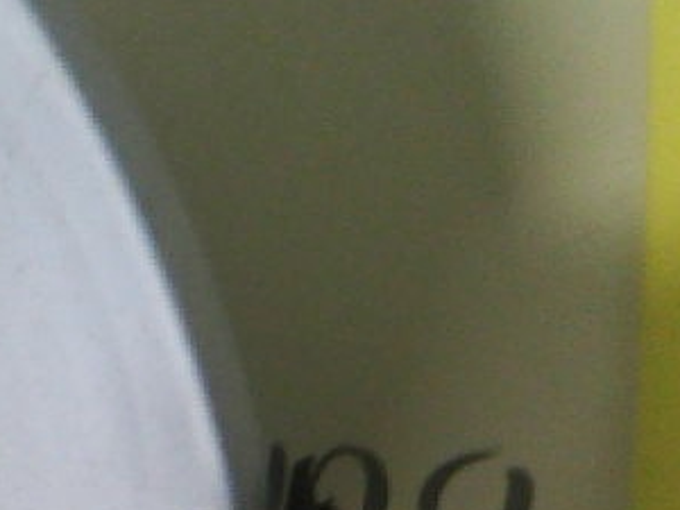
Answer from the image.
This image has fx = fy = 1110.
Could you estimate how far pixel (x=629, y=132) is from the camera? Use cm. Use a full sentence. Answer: Relative to the camera, pixel (x=629, y=132) sits at a depth of 13.6 centimetres.
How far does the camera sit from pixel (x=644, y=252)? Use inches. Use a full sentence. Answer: Pixel (x=644, y=252) appears at a camera distance of 5.3 inches.
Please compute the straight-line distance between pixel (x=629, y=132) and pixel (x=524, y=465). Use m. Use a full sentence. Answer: The distance from pixel (x=629, y=132) to pixel (x=524, y=465) is 0.043 metres.
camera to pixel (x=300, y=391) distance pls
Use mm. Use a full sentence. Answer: In this image, the depth of pixel (x=300, y=391) is roughly 164 millimetres.
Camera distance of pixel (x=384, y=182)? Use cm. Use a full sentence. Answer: Measured from the camera, pixel (x=384, y=182) is 15.5 centimetres away.
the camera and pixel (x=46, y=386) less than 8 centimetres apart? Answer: No
